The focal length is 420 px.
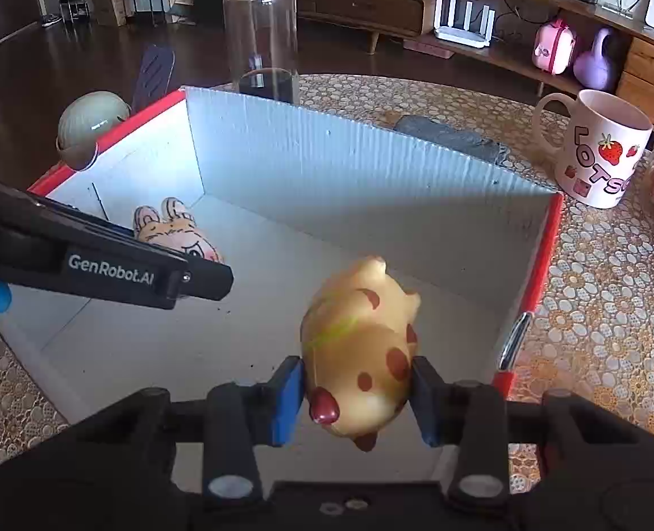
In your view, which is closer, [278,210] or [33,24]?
[278,210]

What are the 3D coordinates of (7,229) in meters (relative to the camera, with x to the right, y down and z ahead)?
(-0.086, -0.009, 0.089)

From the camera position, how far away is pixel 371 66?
170.5cm

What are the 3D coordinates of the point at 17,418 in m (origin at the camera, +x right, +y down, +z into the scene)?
(-0.221, 0.107, 0.226)

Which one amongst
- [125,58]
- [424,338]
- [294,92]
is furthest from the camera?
[125,58]

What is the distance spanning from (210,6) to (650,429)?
275.8 cm

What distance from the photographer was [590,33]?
1211 mm

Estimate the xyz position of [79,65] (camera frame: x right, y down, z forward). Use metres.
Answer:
(-1.626, -1.285, 2.181)

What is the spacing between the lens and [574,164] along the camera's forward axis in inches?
13.52

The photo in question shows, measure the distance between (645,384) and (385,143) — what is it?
9.59 inches

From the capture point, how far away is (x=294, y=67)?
370mm

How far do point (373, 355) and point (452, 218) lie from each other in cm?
14.5

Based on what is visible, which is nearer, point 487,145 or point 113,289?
point 113,289

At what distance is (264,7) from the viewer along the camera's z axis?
0.309m

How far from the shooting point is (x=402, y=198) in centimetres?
25.7

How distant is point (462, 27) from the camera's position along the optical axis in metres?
1.588

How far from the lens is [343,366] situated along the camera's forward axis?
126 mm

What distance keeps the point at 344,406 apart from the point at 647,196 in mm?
434

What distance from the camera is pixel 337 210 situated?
0.966ft

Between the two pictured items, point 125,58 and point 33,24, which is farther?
point 33,24

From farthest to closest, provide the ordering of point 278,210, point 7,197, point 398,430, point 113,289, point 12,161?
point 12,161, point 278,210, point 398,430, point 113,289, point 7,197

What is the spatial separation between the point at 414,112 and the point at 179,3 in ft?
8.953

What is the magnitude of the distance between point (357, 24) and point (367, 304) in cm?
196.5
